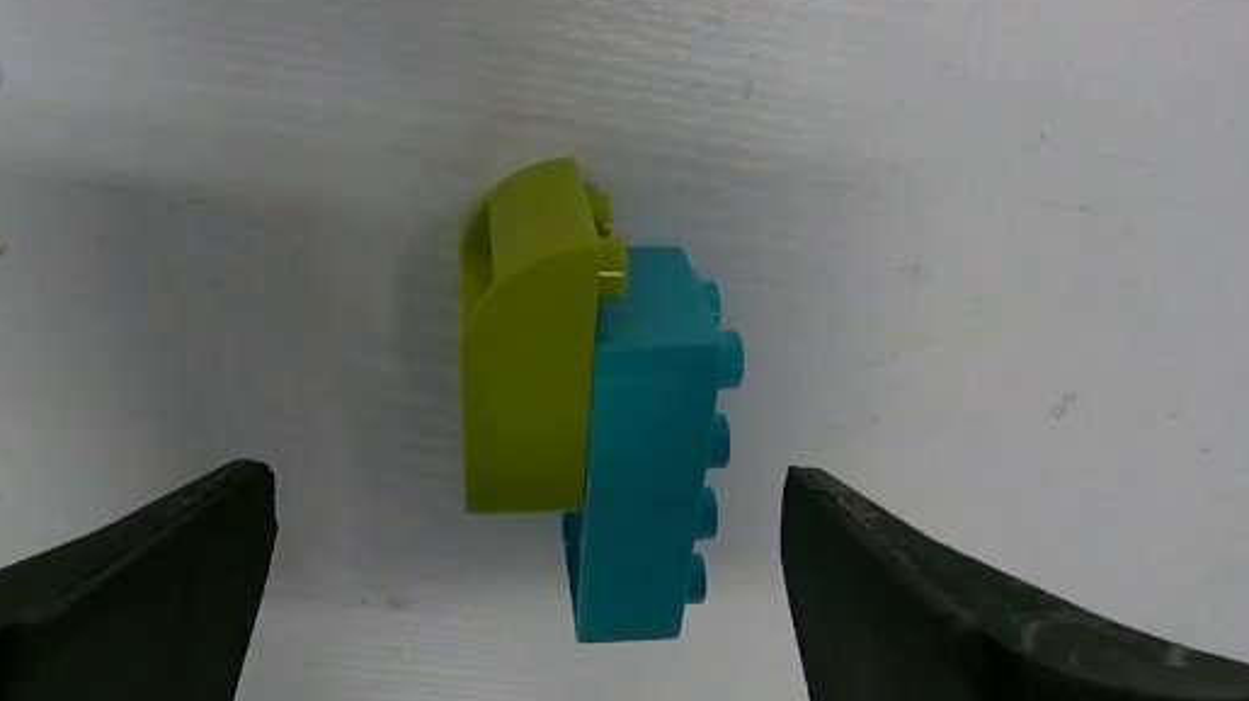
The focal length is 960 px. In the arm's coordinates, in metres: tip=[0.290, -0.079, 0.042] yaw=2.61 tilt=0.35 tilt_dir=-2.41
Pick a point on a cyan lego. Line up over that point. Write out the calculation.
Cyan lego: pixel (668, 357)
Spot straight below the gripper: (521, 483)
Offset right in the picture ≈ 0.021 m
Offset up in the picture ≈ 0.023 m
Picture right, in the arm's axes = (cos(yaw), sin(yaw)) = (cos(2.61), sin(2.61)) = (-0.862, 0.507)
Picture up, in the arm's axes = (-sin(yaw), cos(yaw)) = (-0.507, -0.862)
Move = offset right × picture right + offset up × picture up = 0.021 × (-0.862, 0.507) + 0.023 × (-0.507, -0.862) = (-0.030, -0.009) m
New position = tip + move = (0.290, -0.079) + (-0.030, -0.009) = (0.260, -0.088) m
Distance to move = √((-0.030)² + (-0.009)²) = 0.031 m
Lined up to begin with (within 0.02 m)? 0.031 ≥ 0.02, so no
